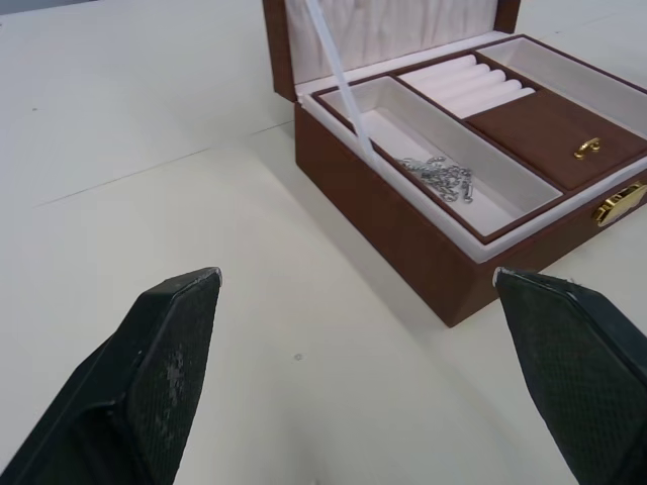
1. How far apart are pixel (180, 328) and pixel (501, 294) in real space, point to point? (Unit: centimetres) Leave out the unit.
7.6
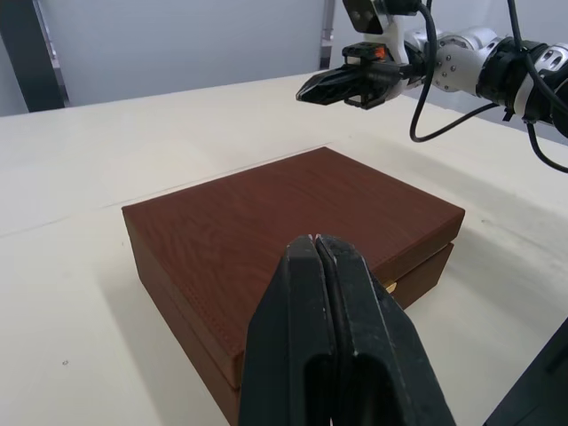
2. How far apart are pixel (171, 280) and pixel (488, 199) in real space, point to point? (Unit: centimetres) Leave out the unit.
44.0
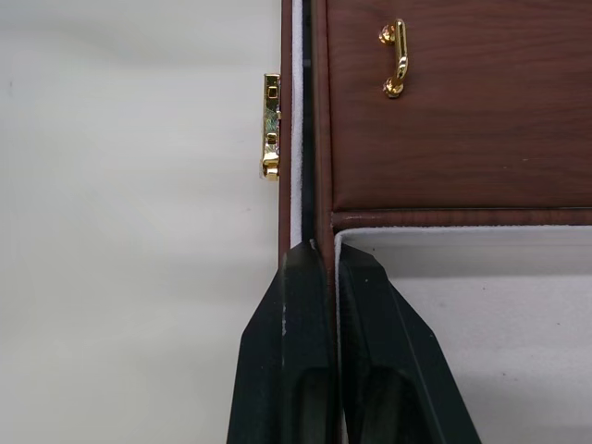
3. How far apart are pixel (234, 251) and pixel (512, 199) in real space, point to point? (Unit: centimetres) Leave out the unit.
10.9
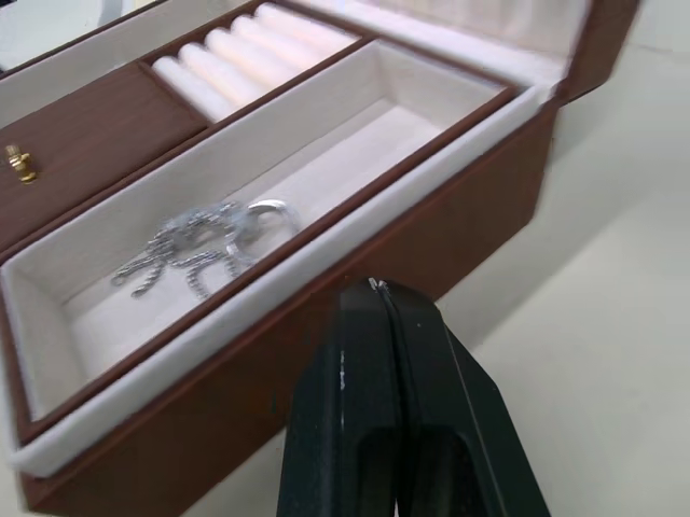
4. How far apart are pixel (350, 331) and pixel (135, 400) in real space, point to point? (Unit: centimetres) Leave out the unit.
6.2
